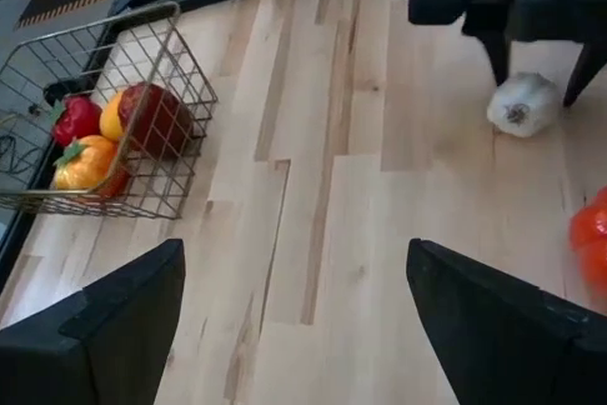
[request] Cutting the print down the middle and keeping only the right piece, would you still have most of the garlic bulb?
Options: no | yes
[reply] yes
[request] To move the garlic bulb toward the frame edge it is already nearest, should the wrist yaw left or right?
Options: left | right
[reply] left
